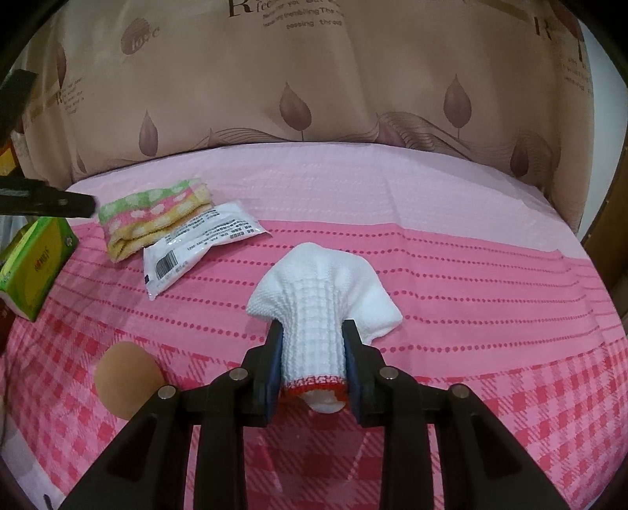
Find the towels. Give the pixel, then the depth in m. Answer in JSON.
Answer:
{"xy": [152, 213], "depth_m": 0.192}

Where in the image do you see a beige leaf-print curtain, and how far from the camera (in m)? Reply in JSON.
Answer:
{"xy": [314, 98], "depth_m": 0.288}

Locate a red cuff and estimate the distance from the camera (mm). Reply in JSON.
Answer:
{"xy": [315, 383], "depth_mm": 81}

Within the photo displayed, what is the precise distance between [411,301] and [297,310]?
0.279ft

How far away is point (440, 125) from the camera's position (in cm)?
30.0

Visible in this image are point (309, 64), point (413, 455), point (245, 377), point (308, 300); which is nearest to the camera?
point (413, 455)

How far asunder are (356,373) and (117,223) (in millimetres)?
226

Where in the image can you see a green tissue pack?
[35,259]

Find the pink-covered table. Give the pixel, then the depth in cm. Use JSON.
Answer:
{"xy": [431, 220], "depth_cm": 21.3}

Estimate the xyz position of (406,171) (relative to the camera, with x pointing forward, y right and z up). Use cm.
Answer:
(28.1, 12.3, 12.3)

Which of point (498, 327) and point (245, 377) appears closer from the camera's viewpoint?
point (245, 377)

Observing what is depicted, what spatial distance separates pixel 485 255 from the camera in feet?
0.588

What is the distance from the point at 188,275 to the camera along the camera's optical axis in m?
0.172

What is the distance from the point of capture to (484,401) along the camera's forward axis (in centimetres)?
9.8

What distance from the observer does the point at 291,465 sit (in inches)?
3.45

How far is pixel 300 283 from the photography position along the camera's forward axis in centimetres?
11.6

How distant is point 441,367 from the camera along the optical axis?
11.8cm

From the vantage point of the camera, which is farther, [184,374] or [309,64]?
[309,64]

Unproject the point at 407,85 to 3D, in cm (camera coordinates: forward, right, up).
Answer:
(26.4, 14.1, 26.7)

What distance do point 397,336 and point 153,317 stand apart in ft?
0.545

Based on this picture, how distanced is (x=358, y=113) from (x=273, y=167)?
149mm

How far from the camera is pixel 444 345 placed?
127 millimetres
